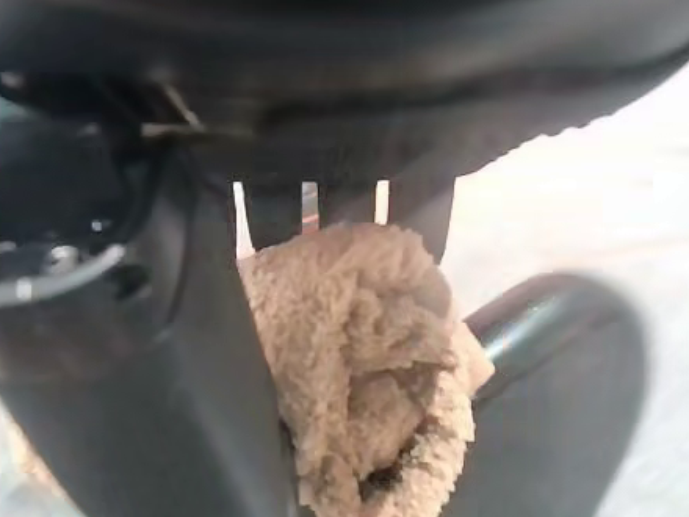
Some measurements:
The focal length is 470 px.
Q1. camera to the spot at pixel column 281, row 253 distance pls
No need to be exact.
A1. 9 cm

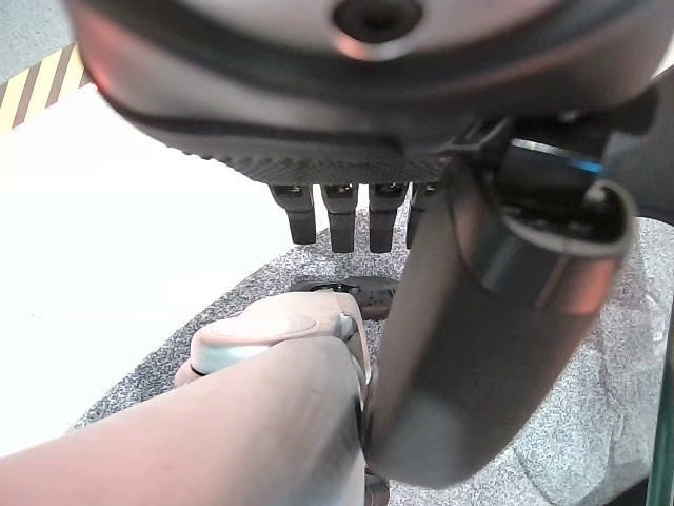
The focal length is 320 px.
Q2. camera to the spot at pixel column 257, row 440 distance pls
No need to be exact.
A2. 9 cm

